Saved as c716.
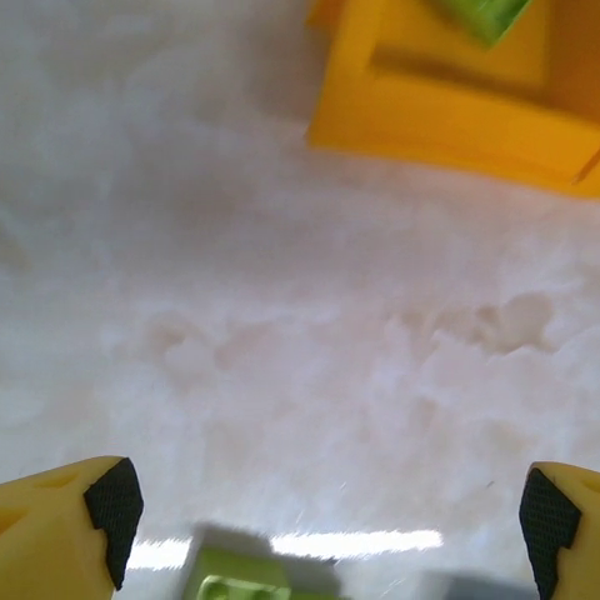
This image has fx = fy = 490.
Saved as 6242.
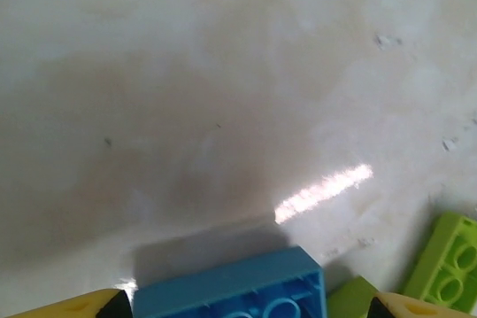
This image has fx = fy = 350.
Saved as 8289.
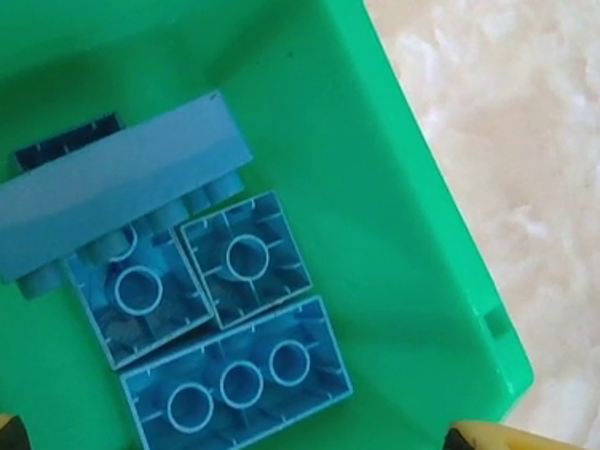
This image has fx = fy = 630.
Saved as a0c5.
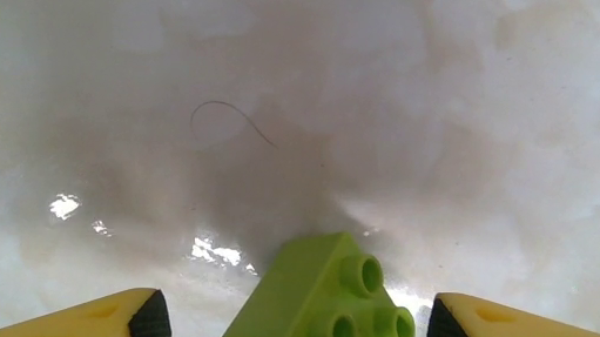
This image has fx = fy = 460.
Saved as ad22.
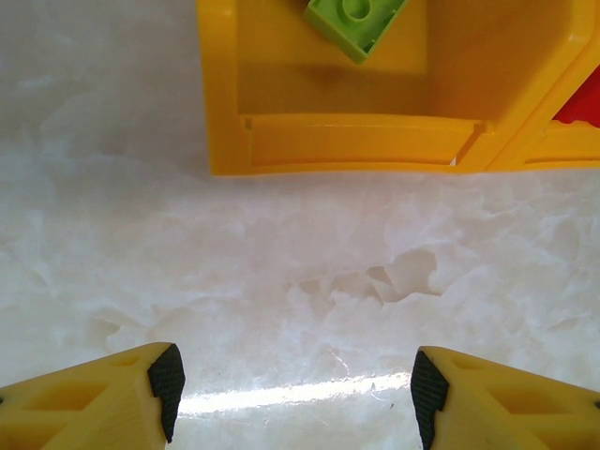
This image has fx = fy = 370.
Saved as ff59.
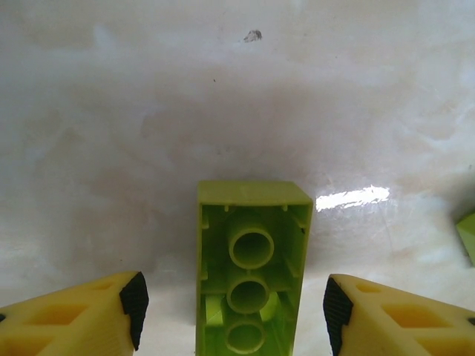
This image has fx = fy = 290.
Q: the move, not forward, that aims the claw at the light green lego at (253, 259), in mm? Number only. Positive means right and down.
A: [6, -10]
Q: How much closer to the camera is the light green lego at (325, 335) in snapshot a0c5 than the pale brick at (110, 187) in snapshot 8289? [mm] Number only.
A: 52
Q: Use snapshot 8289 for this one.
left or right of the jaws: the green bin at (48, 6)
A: left
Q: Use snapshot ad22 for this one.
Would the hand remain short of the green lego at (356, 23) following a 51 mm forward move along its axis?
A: Yes
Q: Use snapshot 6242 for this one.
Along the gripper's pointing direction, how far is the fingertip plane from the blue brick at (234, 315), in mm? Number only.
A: 15
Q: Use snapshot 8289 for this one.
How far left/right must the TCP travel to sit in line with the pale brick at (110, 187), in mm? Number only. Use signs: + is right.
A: -27
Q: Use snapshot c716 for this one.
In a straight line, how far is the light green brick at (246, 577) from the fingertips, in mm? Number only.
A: 104
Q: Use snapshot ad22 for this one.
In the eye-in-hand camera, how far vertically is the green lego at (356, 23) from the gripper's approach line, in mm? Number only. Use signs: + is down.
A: -81
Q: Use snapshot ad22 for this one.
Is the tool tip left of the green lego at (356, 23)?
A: Yes
